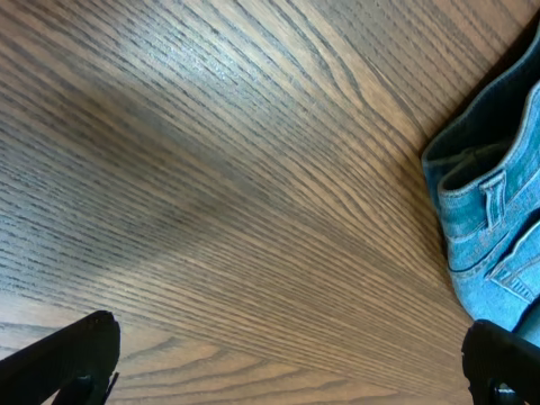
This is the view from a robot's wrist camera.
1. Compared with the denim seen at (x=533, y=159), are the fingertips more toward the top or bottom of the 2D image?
Bottom.
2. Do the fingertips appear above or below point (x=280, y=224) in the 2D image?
Below.
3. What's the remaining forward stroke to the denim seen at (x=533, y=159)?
5.1 in.
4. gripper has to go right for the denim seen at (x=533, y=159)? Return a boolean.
True
